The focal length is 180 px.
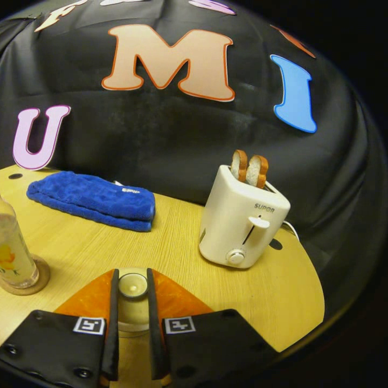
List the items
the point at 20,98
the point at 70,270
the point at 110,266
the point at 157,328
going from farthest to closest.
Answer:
1. the point at 20,98
2. the point at 110,266
3. the point at 70,270
4. the point at 157,328

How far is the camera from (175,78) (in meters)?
0.39

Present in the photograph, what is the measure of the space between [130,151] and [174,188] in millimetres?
195

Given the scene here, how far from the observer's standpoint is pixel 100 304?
0.241 feet

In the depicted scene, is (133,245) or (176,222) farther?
(176,222)

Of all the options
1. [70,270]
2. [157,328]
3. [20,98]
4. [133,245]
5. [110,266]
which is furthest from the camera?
[20,98]

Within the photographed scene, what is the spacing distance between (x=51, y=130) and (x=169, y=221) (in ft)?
1.83

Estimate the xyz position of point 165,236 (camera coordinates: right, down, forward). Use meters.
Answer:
(-0.058, 0.102, 0.356)

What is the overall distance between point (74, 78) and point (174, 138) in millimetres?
433

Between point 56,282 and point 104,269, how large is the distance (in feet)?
0.26

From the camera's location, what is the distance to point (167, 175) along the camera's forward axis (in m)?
0.53

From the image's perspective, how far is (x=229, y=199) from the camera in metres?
0.28

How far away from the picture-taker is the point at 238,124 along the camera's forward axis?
450 millimetres

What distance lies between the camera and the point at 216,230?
0.29 meters

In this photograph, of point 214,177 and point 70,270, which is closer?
point 70,270

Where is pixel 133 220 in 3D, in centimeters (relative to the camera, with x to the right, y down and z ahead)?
(-12.4, 6.4, 34.2)

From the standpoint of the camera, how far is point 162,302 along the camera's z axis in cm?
9.1

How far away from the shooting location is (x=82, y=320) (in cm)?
5.0

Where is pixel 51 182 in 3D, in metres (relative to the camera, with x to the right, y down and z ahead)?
(-0.356, -0.039, 0.328)

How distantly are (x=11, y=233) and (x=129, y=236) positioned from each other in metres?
0.23

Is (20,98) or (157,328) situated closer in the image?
(157,328)

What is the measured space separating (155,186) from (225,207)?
323 millimetres

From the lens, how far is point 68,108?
41.4 cm
